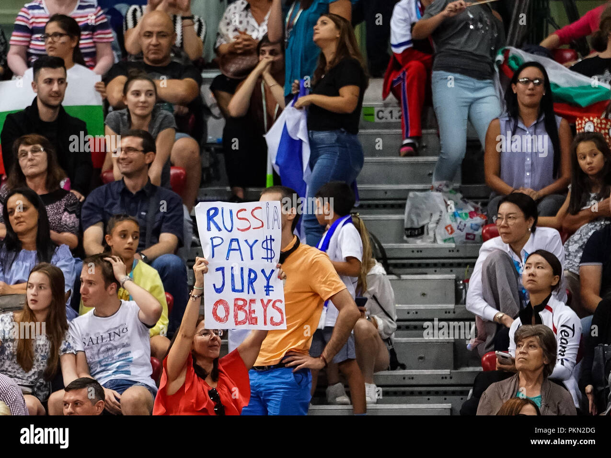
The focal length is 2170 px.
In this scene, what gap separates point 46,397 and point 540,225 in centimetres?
334

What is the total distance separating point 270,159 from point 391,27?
1401 mm

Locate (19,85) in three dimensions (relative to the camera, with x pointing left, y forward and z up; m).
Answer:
(1.86, 14.06, 0.94)

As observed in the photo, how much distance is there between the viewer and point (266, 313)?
9.74m

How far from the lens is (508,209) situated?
39.8 ft

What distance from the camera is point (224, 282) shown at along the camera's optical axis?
9836 mm

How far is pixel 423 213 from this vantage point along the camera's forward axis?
44.6 feet

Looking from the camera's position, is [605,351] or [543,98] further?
[543,98]

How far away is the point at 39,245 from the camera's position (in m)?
12.2

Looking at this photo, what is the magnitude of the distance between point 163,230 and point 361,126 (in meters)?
3.23

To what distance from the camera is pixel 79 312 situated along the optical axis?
11.9 m

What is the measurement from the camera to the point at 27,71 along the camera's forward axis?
14.1m

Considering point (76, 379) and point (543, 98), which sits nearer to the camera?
point (76, 379)

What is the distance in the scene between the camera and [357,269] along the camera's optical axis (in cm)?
1145

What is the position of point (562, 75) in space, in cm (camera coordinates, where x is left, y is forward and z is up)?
(-167, 1408, 100)

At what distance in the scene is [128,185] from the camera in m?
12.8

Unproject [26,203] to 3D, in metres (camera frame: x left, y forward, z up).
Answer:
(1.58, 12.25, 0.15)

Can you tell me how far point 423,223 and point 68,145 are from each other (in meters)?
2.28

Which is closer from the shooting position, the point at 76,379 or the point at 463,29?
the point at 76,379

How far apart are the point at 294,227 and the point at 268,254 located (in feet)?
3.81

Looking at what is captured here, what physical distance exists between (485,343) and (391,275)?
60.6 inches
